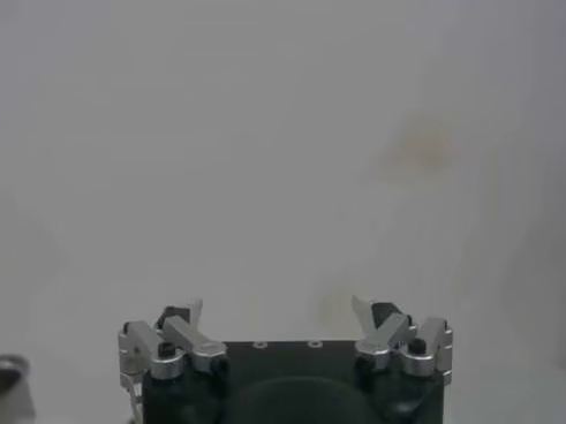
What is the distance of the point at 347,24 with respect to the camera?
0.457 metres

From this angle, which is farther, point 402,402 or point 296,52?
point 296,52

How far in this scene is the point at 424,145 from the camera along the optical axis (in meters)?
0.472

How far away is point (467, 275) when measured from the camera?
49.0cm

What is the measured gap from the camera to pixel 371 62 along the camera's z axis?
0.462m

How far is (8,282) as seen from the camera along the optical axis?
0.515 m

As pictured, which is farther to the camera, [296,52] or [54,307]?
[54,307]

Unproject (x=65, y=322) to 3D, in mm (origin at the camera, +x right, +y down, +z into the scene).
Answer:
(-313, 158, 522)

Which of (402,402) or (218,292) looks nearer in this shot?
(402,402)

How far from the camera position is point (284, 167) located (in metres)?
0.482

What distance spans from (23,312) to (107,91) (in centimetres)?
33.8

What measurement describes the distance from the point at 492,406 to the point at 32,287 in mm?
611

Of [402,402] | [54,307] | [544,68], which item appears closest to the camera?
[402,402]

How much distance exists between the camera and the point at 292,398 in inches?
5.10

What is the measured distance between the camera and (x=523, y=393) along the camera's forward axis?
45.1cm

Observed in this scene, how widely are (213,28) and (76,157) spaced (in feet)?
0.806

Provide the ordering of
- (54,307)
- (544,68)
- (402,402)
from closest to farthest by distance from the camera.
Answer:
(402,402) < (544,68) < (54,307)

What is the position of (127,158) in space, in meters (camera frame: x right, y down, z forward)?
(-0.205, -0.071, 0.489)

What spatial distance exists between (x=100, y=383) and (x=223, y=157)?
375 mm

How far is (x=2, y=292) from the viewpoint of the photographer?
51.7 cm

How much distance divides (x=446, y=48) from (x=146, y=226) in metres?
0.432

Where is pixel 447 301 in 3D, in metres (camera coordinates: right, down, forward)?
(0.210, 0.114, 0.495)

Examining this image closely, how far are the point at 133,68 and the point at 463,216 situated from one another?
17.90 inches
